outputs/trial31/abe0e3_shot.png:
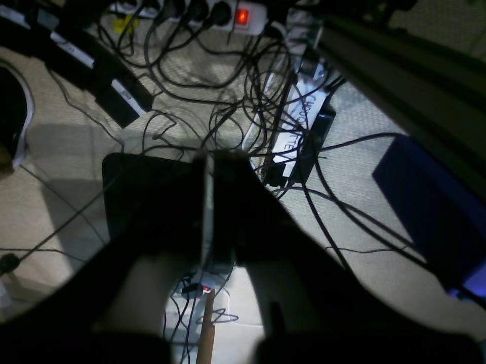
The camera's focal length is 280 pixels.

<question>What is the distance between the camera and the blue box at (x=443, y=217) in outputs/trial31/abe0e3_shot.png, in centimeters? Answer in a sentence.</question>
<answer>It's about 17.4 centimeters away.</answer>
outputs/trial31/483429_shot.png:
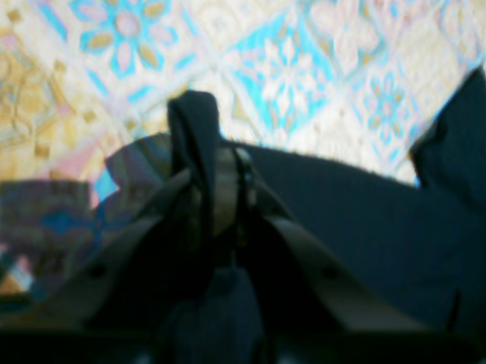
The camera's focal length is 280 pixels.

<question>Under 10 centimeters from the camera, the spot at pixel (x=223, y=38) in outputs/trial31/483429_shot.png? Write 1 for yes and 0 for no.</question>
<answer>0</answer>
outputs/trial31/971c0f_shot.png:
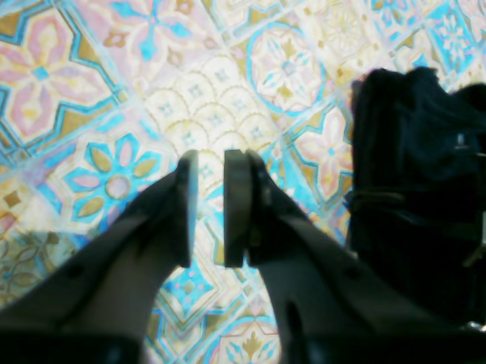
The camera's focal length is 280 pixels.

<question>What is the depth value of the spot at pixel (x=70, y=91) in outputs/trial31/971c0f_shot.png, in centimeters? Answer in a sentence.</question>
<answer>The spot at pixel (x=70, y=91) in outputs/trial31/971c0f_shot.png sits about 17.6 centimeters away.</answer>
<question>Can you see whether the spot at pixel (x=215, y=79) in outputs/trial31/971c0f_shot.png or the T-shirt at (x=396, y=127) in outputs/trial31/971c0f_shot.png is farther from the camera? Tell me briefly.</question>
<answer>Looks like the T-shirt at (x=396, y=127) in outputs/trial31/971c0f_shot.png.</answer>
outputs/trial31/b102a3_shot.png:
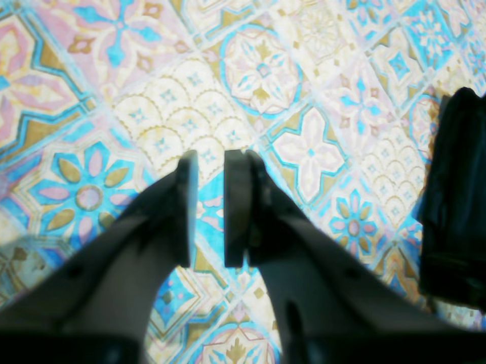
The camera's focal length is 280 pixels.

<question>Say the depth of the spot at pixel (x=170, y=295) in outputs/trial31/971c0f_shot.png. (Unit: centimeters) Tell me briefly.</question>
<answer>Close to 19.7 centimeters.</answer>
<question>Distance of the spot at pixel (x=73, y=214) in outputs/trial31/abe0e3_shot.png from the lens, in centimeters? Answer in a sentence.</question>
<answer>It's about 79.1 centimeters away.</answer>
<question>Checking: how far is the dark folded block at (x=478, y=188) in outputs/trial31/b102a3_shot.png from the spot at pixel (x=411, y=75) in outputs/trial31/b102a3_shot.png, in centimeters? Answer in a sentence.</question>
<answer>That's roughly 17.8 centimeters.</answer>
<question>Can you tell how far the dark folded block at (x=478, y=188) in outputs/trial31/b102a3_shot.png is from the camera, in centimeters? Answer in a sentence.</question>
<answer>That's 38.9 centimeters.</answer>
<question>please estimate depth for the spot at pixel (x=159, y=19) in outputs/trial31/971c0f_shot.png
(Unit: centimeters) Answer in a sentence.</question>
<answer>The camera is 20.8 centimeters from the spot at pixel (x=159, y=19) in outputs/trial31/971c0f_shot.png.</answer>
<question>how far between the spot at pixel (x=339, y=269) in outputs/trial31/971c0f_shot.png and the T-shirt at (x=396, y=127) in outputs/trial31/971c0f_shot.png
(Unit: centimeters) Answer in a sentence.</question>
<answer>They're about 26.9 centimeters apart.</answer>
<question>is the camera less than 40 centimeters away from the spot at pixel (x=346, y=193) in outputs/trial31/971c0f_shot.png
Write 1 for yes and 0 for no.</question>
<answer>1</answer>
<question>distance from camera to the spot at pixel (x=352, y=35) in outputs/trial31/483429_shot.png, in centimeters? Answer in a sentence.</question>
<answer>It's roughly 27.7 centimeters from the lens.</answer>
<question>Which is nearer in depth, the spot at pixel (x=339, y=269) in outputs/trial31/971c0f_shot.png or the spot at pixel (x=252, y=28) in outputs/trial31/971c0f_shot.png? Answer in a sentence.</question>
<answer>The spot at pixel (x=339, y=269) in outputs/trial31/971c0f_shot.png is closer to the camera.</answer>
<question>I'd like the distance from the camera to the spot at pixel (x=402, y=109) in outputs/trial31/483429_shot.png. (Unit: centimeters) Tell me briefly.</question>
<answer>Somewhere near 30.1 centimeters.</answer>
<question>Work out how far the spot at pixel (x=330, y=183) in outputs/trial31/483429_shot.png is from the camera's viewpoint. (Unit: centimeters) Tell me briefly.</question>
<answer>Around 22.6 centimeters.</answer>
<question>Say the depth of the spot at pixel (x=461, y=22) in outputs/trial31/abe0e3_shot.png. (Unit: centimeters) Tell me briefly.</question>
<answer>Close to 60.3 centimeters.</answer>
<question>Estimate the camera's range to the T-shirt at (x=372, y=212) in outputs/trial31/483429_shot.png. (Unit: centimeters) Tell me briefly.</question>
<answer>24.2 centimeters from the camera.</answer>
